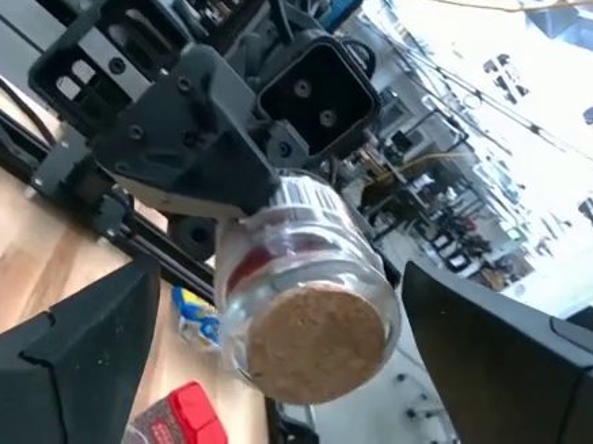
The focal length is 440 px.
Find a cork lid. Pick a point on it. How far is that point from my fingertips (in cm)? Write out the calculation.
Where the fingertips would meet: pixel (285, 277), depth ~ 10.9 cm
Cork lid: pixel (323, 340), depth ~ 9.1 cm
Ahead = object depth - fingertip depth = 9.1 - 10.9 = -1.8 cm
Right of the fingertips ~ 0.6 cm
Down from the fingertips ~ 1.0 cm
Total distance = sqrt(ahead**2 + right**2 + down**2) = sqrt((-1.8)**2 + 0.6**2 + 1.0**2) = 2.1 cm
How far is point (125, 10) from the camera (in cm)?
17.0
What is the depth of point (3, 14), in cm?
227.2
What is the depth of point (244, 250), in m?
0.102
